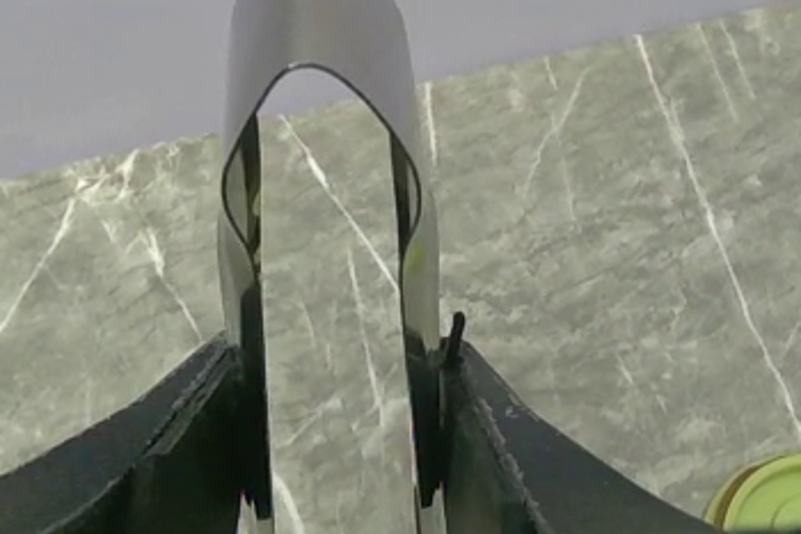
**Judging by the camera image, is 'the gripper is not to the right of the green lid @ (792,493)' false or true?**
true

**Hit the green lid @ (792,493) from its right side, as seen in the image: would it move toward the picture's middle?**
yes

